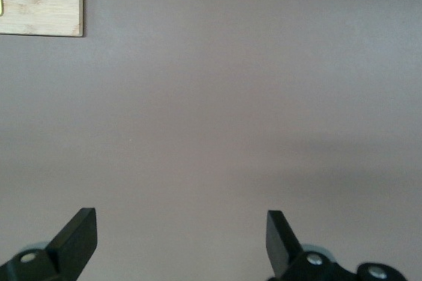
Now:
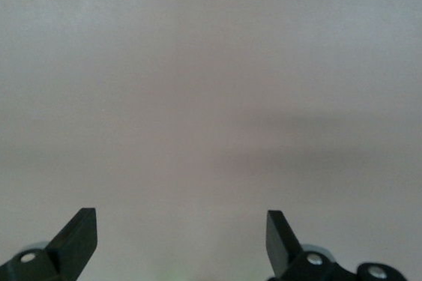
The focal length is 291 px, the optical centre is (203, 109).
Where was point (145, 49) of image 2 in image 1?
[171, 82]
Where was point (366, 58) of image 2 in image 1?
[390, 88]
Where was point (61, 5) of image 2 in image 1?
[95, 43]
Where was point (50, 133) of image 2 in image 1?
[80, 162]
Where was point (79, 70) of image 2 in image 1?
[109, 102]
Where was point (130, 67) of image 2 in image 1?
[157, 99]
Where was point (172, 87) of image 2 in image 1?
[196, 118]
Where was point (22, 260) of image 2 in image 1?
on the gripper
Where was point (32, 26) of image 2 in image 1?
[68, 62]
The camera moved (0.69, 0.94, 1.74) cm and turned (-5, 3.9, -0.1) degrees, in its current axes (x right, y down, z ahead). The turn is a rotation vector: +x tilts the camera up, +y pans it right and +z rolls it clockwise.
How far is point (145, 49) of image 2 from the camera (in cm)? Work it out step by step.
Match in image 1: (171, 82)
Lens distortion: small
Corrected for the turn = (171, 82) rotated by (5, -3.9, 0.1) degrees = (150, 56)
Disparity in y = 56 - 49 = 7 px, too small to triangulate
Depth ≈ 54.7 cm
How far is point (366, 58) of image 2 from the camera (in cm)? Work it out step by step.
Match in image 1: (390, 88)
Lens distortion: small
Corrected for the turn = (390, 88) rotated by (5, -3.9, 0.1) degrees = (365, 64)
Disparity in y = 64 - 58 = 6 px, too small to triangulate
Depth ≈ 56.5 cm
